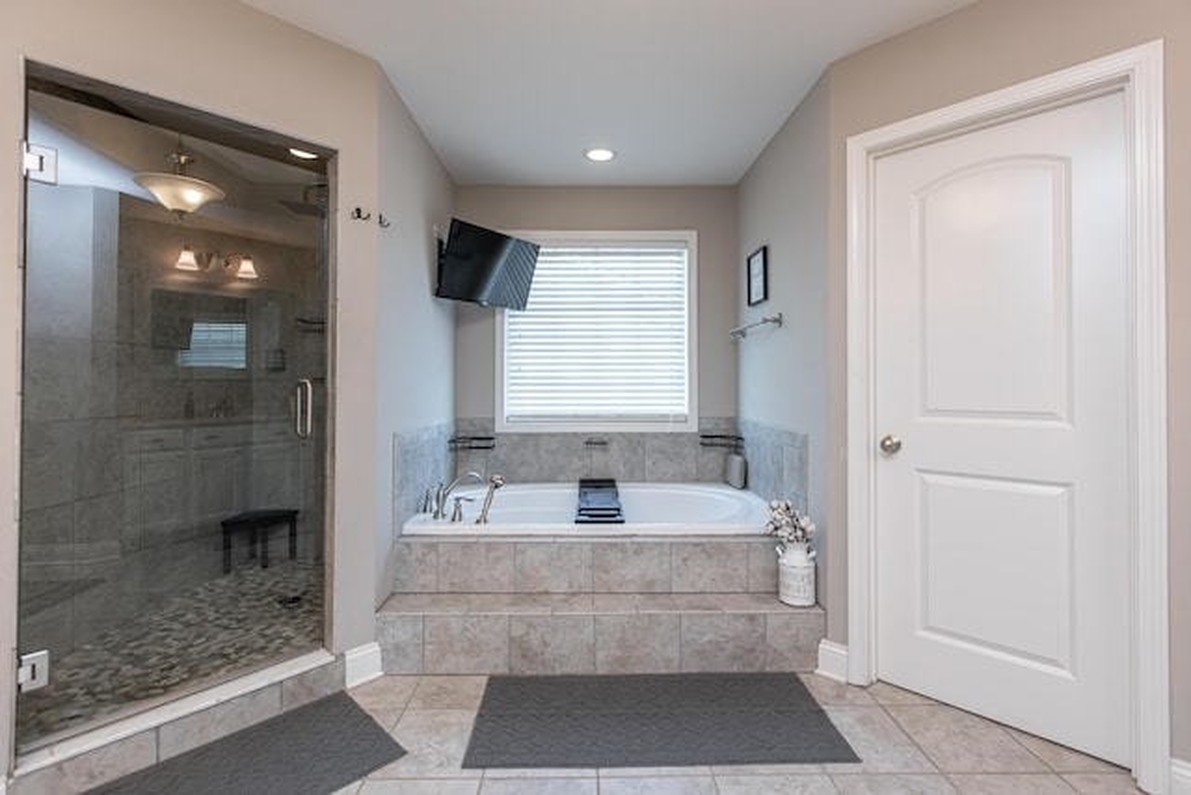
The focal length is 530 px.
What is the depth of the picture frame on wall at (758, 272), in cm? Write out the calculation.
Endpoints: (757, 247), (757, 305)
Physical size ~ 31.6 cm
Apparent size = 305 - 247 = 58 px
Distance = focal length * physical size / apparent size = 530 * 31.6 / 58 = 288.8 cm
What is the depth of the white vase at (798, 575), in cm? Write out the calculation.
Endpoints: (795, 542), (795, 607)
Physical size ~ 26.7 cm
Apparent size = 607 - 542 = 65 px
Distance = focal length * physical size / apparent size = 530 * 26.7 / 65 = 217.7 cm
